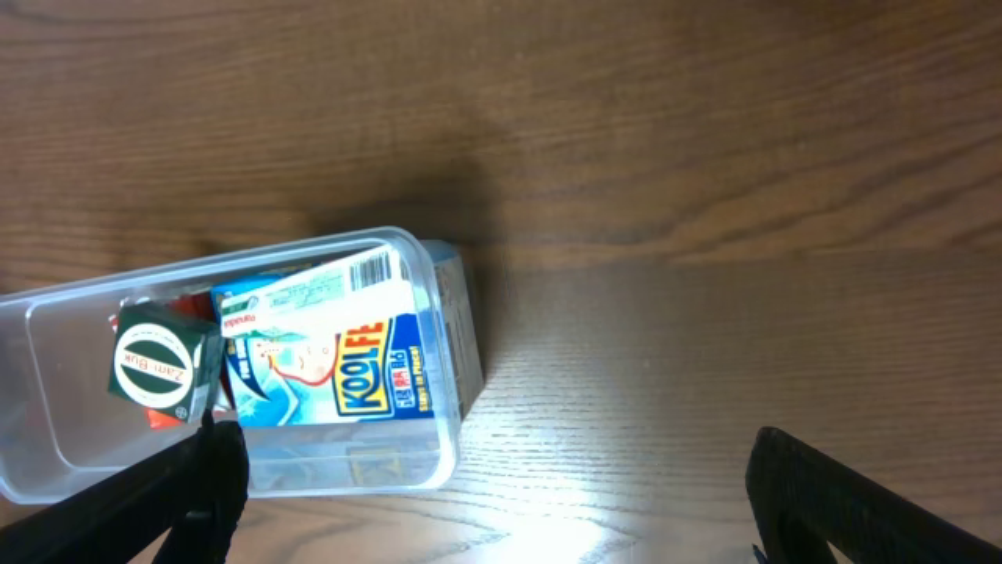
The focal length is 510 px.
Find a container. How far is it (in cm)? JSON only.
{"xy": [79, 436], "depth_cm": 36.2}
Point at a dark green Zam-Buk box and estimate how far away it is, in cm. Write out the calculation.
Position in the image: (168, 343)
Opposite edges: (117, 344), (217, 379)
Size in pixels = sqrt((217 - 117)**2 + (379 - 344)**2) = 106 px
Real size ~ 6.6 cm
Depth = focal length * real size / size in pixels = 510 * 6.6 / 106 = 31.8 cm
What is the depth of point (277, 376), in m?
0.34
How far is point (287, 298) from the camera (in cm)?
27.7
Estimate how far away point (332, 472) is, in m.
0.32
